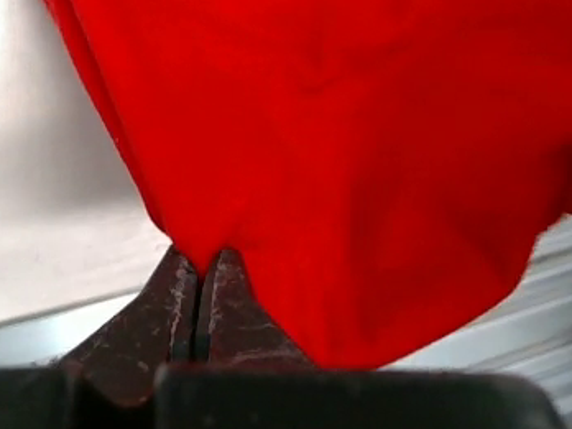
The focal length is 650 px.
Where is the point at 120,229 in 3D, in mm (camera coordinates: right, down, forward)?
(-67, 6, 258)

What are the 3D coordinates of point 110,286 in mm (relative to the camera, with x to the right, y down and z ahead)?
(-72, 30, 263)

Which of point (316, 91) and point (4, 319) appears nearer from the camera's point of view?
point (316, 91)

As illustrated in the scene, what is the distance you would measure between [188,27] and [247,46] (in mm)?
21

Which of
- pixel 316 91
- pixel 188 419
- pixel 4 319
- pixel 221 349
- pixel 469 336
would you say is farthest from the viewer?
pixel 469 336

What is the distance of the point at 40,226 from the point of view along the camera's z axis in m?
0.246

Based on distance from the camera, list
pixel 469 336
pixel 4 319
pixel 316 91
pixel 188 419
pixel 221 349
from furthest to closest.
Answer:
pixel 469 336 > pixel 4 319 > pixel 316 91 > pixel 221 349 > pixel 188 419

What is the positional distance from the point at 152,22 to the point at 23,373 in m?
0.185

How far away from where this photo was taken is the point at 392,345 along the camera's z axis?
16.9 centimetres

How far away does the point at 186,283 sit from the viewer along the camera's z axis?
0.383ft

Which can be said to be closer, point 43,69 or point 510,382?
point 510,382

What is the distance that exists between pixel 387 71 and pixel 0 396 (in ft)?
0.666

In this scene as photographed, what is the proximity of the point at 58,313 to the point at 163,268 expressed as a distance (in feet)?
0.496

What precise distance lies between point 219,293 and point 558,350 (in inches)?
11.93

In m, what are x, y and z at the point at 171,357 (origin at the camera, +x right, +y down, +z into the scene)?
(-0.015, 0.019, 0.084)

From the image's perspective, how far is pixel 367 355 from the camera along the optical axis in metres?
0.167

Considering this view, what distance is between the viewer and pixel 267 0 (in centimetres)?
22.7

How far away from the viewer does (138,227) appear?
10.26 inches

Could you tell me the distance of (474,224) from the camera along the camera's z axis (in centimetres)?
17.8

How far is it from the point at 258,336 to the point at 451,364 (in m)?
0.268

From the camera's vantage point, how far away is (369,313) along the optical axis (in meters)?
0.168

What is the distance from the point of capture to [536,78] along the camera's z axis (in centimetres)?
18.4

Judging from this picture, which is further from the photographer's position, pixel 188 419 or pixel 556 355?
pixel 556 355
